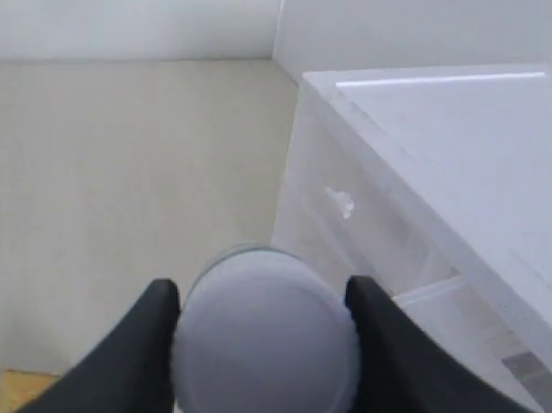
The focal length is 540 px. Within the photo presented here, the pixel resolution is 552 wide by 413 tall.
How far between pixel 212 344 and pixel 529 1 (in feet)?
1.706

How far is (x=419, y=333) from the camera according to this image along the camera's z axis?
0.310 feet

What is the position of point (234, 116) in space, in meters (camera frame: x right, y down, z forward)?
(-0.066, -0.142, 0.855)

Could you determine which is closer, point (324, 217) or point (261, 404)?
point (261, 404)

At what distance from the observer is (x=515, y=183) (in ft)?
1.050

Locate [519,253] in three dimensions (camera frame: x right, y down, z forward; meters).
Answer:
(0.115, 0.022, 0.266)

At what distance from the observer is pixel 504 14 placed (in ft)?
1.743

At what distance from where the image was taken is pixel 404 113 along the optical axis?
381mm

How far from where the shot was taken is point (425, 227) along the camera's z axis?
29.3cm

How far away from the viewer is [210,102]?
0.886 meters

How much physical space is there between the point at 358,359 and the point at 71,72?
0.910 m

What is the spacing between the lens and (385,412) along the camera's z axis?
90 millimetres

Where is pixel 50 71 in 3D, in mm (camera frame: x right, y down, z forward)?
(-375, -225, 893)

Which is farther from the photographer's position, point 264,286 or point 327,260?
point 327,260

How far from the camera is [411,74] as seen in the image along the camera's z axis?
1.422 feet

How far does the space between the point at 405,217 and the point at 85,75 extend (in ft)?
2.415

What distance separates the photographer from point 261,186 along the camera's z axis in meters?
0.706

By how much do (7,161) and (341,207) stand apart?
19.08 inches

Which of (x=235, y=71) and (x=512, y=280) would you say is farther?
(x=235, y=71)

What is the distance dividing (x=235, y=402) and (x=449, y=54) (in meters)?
0.587

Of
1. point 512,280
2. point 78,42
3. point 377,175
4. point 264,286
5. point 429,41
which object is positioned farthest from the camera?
point 78,42

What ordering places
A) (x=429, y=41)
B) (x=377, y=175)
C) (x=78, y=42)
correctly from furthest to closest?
(x=78, y=42), (x=429, y=41), (x=377, y=175)

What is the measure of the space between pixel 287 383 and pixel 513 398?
0.728 ft
